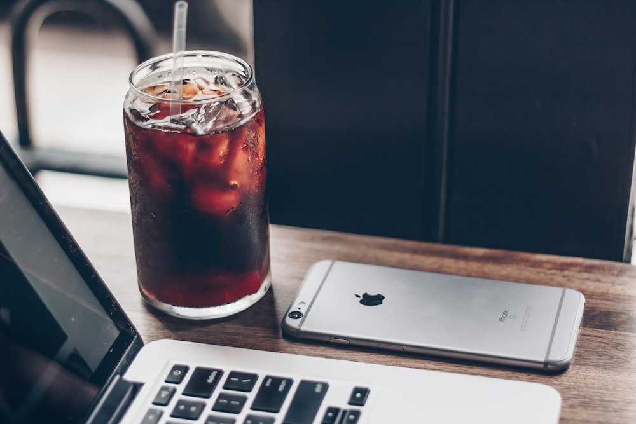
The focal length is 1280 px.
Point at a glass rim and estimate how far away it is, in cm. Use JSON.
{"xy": [185, 55], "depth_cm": 63.9}
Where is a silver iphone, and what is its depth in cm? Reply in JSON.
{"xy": [437, 314], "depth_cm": 62.6}
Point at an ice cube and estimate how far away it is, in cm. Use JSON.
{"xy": [215, 199], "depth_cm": 60.6}
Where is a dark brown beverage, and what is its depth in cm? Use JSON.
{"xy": [198, 200], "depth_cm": 60.5}
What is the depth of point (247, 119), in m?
0.61
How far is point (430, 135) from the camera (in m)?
0.69
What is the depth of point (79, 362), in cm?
57.8
